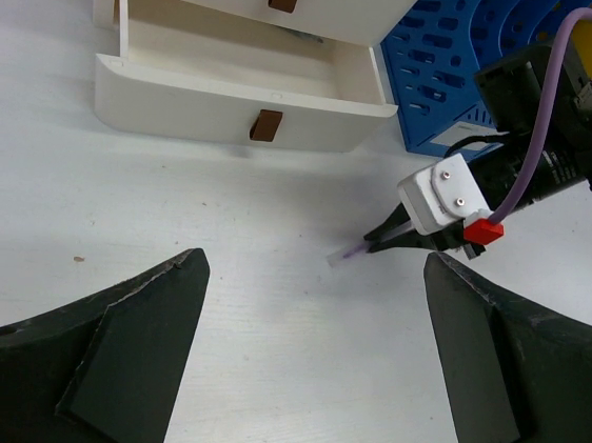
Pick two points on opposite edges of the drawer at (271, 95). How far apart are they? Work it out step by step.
Real size ≈ 23.4 cm
Edges: (120, 56), (380, 123)
Apparent size = sqrt((380 - 120)^2 + (123 - 56)^2) = 268 px
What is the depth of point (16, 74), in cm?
32.6
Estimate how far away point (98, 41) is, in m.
0.369
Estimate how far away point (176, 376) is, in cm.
12.3
